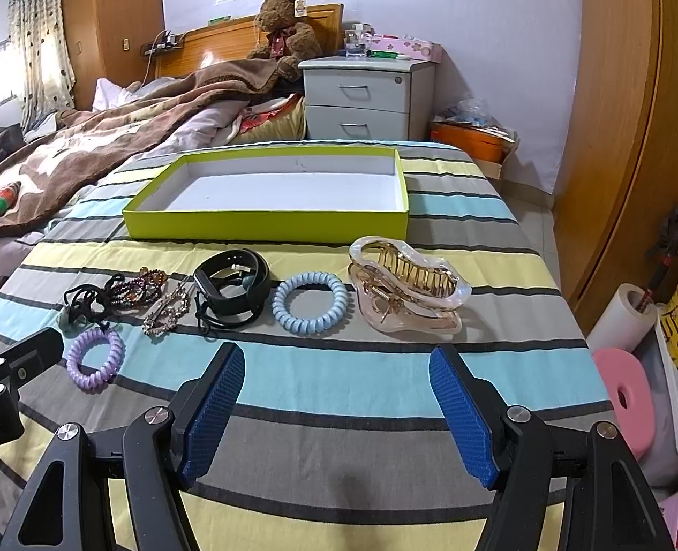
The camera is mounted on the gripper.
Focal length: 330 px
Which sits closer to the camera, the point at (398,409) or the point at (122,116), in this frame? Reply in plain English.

Between the point at (398,409) and the point at (122,116), the lens is nearest to the point at (398,409).

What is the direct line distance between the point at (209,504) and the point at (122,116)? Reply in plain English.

The distance of the point at (209,504) from the point at (122,116) is about 1556 mm.

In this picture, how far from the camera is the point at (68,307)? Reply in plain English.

From the look of it, the point at (68,307) is 201 mm from the camera.

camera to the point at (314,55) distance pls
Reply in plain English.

The point at (314,55) lies at roughly 1124 mm from the camera.

